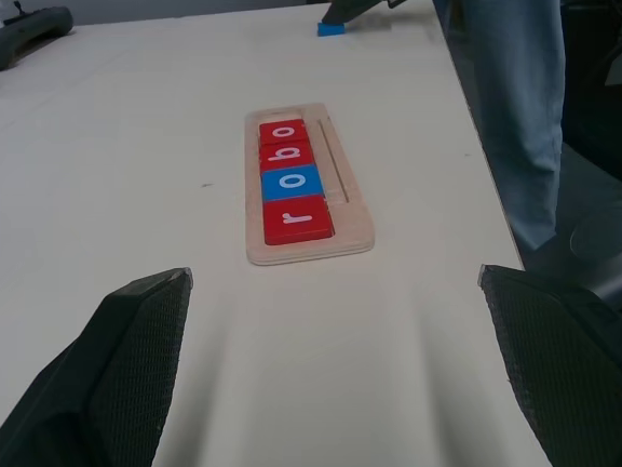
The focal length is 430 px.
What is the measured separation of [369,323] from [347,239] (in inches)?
1.90

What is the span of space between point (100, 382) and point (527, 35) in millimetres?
843

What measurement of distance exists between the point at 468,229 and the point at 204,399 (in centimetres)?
14.3

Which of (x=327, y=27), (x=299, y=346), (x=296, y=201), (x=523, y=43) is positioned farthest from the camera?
(x=523, y=43)

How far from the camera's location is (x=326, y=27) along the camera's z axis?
45.9 centimetres

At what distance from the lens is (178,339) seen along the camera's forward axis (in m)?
0.094

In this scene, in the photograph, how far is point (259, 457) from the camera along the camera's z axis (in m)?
0.133

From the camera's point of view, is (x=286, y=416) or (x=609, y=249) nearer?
(x=286, y=416)

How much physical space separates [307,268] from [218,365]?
6.1 centimetres

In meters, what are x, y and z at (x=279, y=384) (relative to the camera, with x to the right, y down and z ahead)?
(-0.011, 0.054, 0.152)

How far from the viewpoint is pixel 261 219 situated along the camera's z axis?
0.222m

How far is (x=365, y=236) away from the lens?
0.206 metres

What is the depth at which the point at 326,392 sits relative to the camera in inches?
5.83

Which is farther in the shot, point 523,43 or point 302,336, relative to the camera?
point 523,43

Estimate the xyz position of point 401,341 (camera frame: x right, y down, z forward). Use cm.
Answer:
(3.4, 4.1, 16.2)

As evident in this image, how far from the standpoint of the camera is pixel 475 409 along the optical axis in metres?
0.140

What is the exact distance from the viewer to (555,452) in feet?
0.247

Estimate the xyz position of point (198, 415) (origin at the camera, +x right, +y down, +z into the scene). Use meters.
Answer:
(-0.039, 0.063, 0.144)

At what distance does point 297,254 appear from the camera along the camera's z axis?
0.658ft

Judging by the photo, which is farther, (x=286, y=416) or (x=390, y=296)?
(x=390, y=296)

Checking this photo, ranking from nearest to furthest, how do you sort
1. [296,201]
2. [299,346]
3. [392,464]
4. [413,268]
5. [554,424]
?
[554,424], [392,464], [299,346], [413,268], [296,201]

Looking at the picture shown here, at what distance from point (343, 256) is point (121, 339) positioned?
0.143 m

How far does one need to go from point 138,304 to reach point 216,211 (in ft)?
0.528
